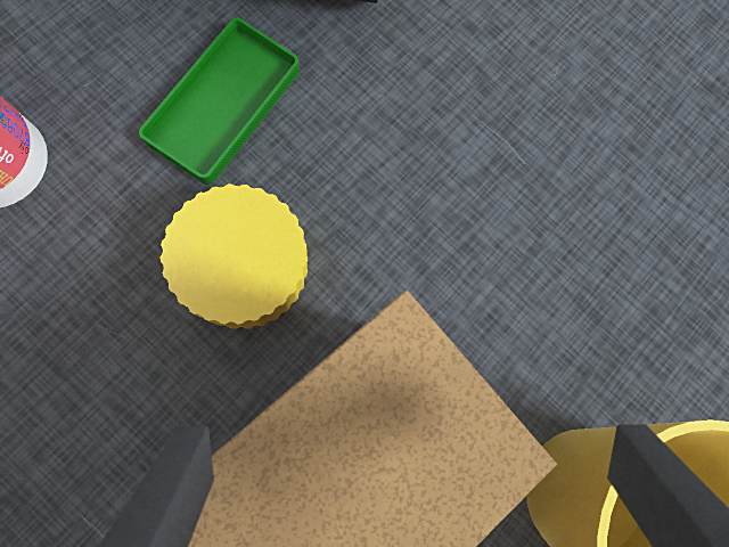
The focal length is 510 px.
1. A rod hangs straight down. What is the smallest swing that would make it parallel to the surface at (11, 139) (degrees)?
~0 degrees.
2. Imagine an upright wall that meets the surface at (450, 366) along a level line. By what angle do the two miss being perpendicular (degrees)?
~0 degrees.
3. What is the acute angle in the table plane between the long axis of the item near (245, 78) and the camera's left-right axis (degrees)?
~56 degrees.
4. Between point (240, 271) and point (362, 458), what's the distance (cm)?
~11.1 cm.
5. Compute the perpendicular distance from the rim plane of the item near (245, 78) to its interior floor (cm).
~0.8 cm.
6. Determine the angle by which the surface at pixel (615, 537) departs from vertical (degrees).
~90 degrees.
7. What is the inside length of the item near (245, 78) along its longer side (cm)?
~7.4 cm.
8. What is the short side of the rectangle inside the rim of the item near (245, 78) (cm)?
~3.6 cm.
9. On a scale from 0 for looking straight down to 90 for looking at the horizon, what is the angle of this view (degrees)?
~12 degrees.
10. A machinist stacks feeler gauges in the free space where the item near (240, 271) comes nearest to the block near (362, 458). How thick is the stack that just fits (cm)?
~2.8 cm.
